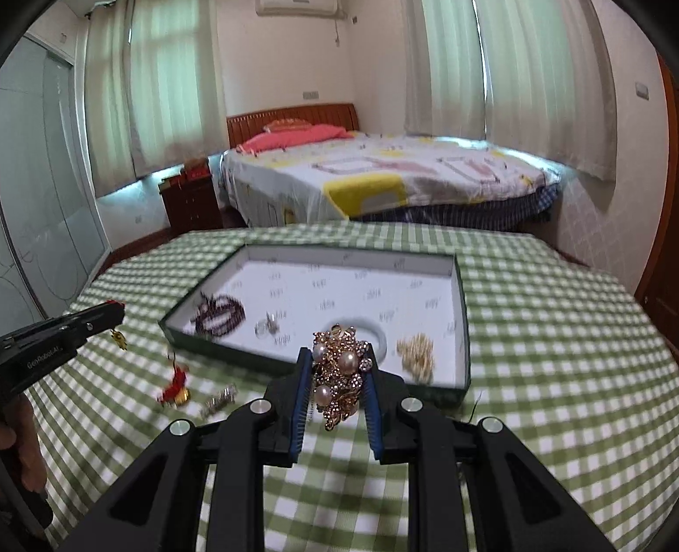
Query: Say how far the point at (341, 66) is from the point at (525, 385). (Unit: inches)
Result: 126.2 inches
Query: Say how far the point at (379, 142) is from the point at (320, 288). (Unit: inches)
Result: 60.2 inches
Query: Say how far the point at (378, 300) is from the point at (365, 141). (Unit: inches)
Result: 68.5 inches
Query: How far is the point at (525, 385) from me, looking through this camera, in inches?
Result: 7.7 inches
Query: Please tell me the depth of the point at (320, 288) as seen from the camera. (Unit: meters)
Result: 0.356 meters
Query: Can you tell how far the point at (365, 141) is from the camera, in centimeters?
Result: 174.4 centimeters
